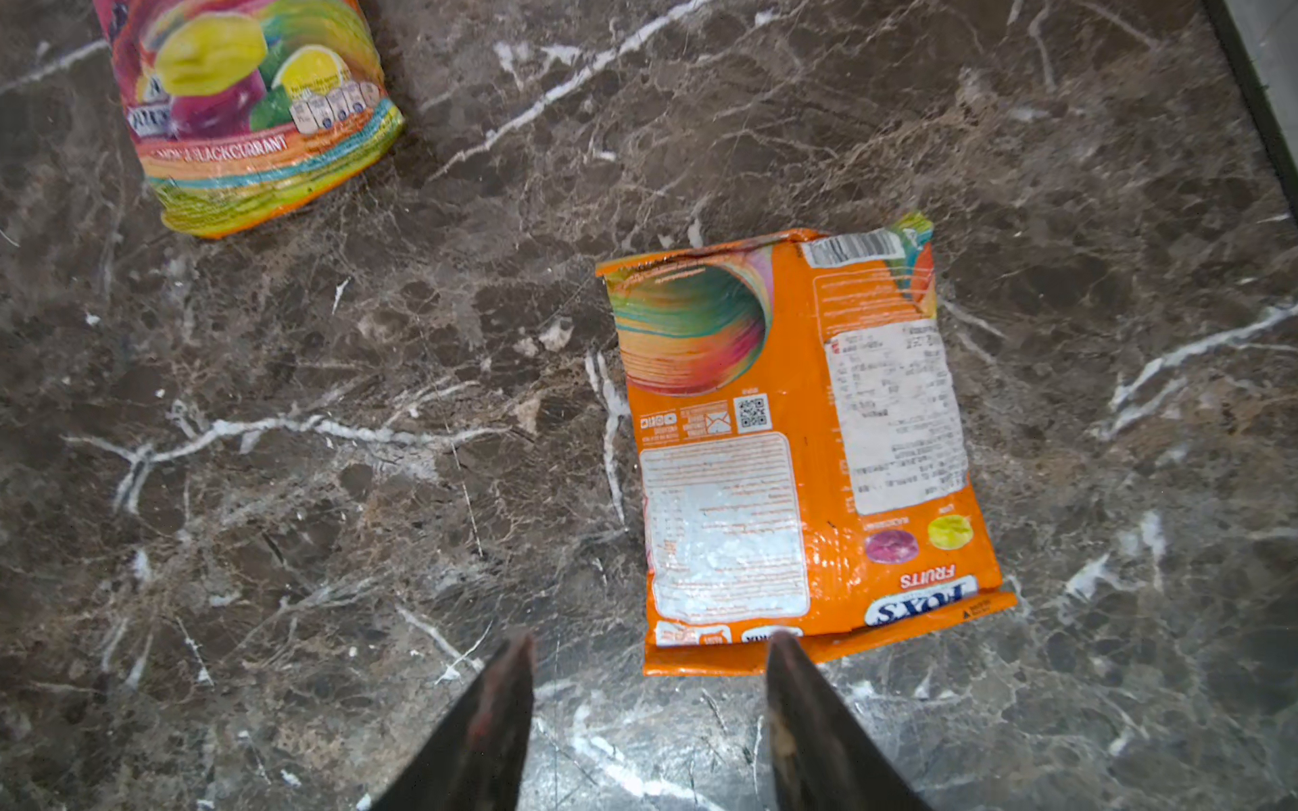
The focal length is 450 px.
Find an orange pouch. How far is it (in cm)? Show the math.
Location: (818, 530)
Opposite edges: (642, 473), (959, 421)
Span in pixels = sqrt((959 - 642)^2 + (473 - 421)^2) = 321 px
Real span: about 11.5 cm
Distance from the camera = focal length * real span / span in pixels = 450 * 11.5 / 321 = 16.1 cm
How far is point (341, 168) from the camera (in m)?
0.212
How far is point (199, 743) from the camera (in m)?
0.204
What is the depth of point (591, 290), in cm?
20.7
